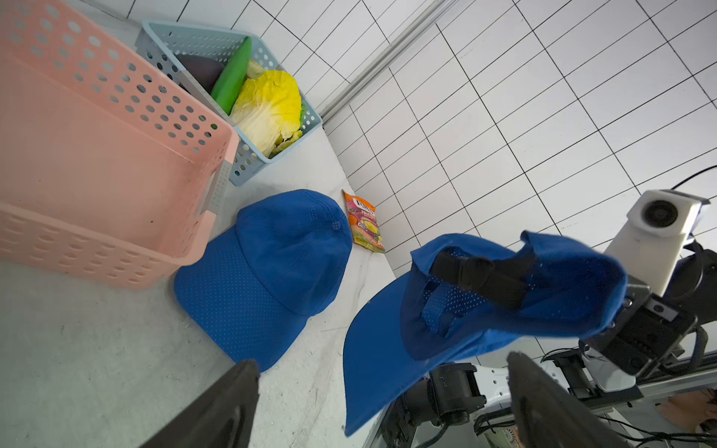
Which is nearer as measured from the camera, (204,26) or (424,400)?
(204,26)

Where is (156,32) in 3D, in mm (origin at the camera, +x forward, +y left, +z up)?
(329, 282, 236)

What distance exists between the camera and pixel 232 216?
38.0cm

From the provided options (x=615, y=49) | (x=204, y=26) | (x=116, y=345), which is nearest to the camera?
(x=116, y=345)

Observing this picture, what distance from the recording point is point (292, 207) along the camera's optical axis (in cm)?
37.7

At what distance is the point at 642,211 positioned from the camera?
0.223 metres

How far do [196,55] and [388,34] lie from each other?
1.632ft

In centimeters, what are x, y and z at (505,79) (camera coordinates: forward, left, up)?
(64.4, -34.3, 34.9)

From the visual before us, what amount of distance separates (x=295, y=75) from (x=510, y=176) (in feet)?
2.017

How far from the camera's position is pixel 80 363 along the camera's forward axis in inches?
7.91

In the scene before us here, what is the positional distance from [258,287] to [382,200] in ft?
1.759

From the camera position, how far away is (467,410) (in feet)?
1.387

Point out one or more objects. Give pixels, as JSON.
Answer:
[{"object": "blue perforated baseball cap", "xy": [484, 310]}]

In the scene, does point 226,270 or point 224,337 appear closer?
point 224,337

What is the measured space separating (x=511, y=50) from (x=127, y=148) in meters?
0.796

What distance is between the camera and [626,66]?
552 millimetres

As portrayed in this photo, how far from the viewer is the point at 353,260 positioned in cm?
61.4

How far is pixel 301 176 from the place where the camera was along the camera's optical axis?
578 millimetres
